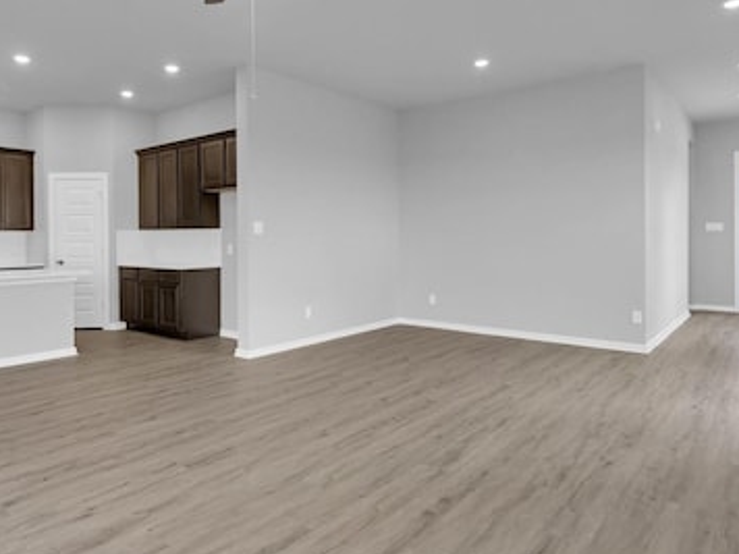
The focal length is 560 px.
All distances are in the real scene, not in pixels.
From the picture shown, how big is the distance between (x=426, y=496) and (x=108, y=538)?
1.43 m

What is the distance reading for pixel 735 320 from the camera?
27.3 feet

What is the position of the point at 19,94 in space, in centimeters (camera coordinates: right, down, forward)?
(-416, -217, 596)

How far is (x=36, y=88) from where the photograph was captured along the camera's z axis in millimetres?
5739

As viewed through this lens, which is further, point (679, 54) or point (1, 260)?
point (1, 260)

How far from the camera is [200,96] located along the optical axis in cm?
646

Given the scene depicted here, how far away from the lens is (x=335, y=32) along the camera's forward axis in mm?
4486

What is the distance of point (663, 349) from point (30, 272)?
21.1 ft

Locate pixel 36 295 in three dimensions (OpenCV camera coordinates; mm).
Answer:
(-3285, 181, 5118)

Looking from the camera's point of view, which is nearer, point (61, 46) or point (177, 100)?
point (61, 46)

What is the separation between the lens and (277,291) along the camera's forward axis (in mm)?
5731

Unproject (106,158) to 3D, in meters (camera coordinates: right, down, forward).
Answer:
(-3.47, -1.56, 6.82)

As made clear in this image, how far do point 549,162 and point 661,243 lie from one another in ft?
5.02

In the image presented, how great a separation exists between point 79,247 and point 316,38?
14.1 feet

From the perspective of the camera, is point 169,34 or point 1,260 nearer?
point 169,34

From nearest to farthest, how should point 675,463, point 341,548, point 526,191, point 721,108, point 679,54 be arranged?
1. point 341,548
2. point 675,463
3. point 679,54
4. point 526,191
5. point 721,108

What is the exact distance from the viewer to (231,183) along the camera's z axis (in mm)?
5948

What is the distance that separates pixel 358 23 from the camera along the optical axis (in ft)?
14.2

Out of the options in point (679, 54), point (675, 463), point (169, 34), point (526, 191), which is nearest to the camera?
point (675, 463)

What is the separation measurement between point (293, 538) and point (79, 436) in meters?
1.73

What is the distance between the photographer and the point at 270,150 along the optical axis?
5.54m

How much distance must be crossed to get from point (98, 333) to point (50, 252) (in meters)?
1.22

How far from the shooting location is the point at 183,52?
4.81 meters
